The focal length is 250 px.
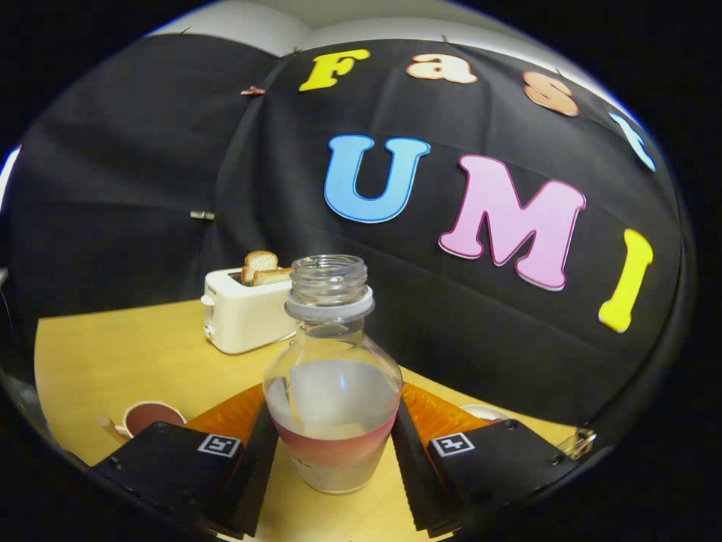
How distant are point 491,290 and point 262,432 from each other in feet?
1.915

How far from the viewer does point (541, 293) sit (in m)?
0.475

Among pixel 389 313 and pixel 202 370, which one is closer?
pixel 202 370

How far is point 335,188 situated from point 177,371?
0.689 metres

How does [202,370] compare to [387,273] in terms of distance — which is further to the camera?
[387,273]

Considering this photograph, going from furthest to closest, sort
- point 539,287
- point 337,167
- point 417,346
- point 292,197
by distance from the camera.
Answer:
point 292,197, point 337,167, point 417,346, point 539,287

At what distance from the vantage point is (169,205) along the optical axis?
2.568ft

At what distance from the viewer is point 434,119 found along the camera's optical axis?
0.554 metres

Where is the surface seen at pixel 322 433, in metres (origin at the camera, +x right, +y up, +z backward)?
(-0.014, -0.075, -0.078)

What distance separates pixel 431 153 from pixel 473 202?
0.190 meters

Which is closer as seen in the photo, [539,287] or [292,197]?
[539,287]

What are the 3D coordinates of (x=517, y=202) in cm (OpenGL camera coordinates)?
(38.2, 19.1, -49.0)

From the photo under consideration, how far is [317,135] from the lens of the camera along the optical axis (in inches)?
28.89

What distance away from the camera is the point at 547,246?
462mm

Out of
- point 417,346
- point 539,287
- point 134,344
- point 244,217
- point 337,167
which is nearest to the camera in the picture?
point 134,344

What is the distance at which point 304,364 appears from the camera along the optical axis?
0.088 meters

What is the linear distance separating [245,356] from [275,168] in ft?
2.506

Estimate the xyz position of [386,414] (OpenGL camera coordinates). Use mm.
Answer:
(13, -70, -88)

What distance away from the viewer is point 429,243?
0.603 metres

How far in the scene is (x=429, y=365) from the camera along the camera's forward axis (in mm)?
615

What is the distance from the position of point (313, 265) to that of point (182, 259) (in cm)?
114.0

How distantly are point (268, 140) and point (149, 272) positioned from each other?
2.757 feet

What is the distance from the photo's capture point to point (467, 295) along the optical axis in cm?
56.6
